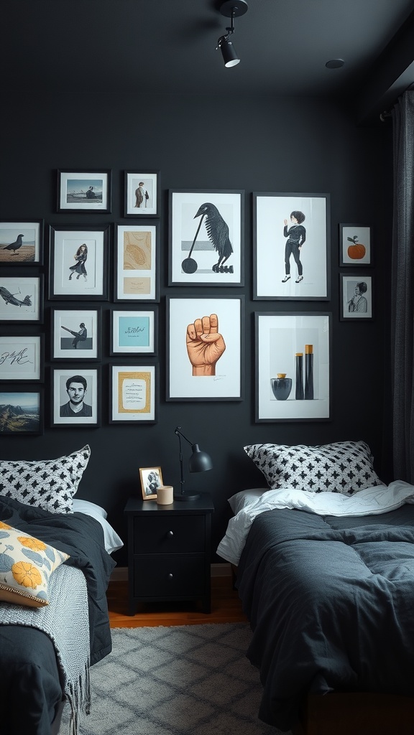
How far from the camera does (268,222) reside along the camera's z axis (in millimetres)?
3650

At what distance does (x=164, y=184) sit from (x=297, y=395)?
1530 mm

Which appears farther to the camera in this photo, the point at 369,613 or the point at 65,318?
the point at 65,318

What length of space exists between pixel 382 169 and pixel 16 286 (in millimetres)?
2364

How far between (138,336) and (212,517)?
1181 mm

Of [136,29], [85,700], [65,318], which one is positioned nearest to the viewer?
[85,700]

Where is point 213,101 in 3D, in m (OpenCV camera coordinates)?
(0.04, -1.64, 3.68)

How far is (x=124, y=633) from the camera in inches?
114

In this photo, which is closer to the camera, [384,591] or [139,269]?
[384,591]

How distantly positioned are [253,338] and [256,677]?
1891 mm

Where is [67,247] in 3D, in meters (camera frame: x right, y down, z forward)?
(-0.83, -0.72, 3.57)

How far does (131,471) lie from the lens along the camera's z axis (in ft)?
11.7

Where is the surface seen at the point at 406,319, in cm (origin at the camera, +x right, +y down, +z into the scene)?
(109, -27, 325)

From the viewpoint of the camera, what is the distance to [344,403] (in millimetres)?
3701

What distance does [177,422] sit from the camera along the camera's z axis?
3600 mm

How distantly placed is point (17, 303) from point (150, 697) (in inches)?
89.1

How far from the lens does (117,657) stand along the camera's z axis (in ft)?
8.61

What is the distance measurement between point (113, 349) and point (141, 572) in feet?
4.21

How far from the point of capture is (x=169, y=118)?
3654 mm

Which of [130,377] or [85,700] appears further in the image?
[130,377]

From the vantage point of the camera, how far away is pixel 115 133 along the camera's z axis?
3.63 meters

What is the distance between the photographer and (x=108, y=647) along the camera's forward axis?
248 centimetres

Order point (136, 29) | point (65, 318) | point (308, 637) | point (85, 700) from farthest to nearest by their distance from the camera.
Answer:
point (65, 318)
point (136, 29)
point (85, 700)
point (308, 637)
